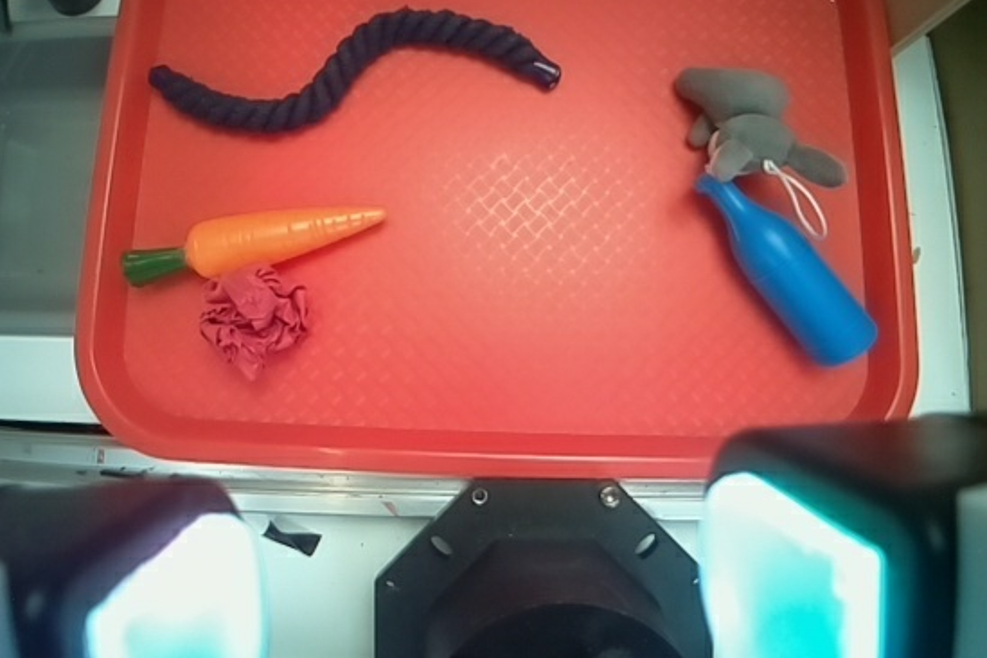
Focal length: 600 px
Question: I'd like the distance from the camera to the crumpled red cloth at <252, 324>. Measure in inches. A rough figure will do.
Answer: 10 inches

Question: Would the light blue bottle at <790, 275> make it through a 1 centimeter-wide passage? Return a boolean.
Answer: false

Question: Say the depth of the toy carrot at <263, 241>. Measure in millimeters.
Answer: 272 millimeters

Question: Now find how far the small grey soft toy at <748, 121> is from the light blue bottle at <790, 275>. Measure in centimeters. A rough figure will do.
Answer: 8 centimeters

